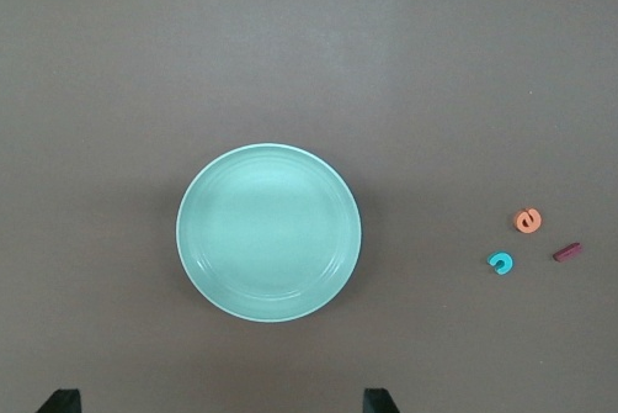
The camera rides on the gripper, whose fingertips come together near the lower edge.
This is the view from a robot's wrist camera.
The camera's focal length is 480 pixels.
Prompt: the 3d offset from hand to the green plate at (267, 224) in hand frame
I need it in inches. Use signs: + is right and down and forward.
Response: [1.0, -0.9, 14.5]

